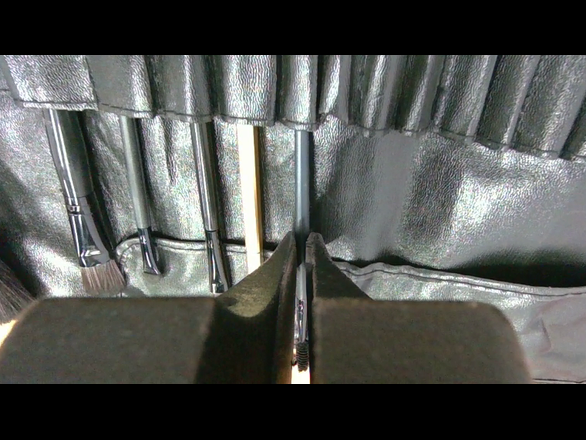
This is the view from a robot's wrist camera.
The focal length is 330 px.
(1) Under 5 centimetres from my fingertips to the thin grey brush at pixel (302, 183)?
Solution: yes
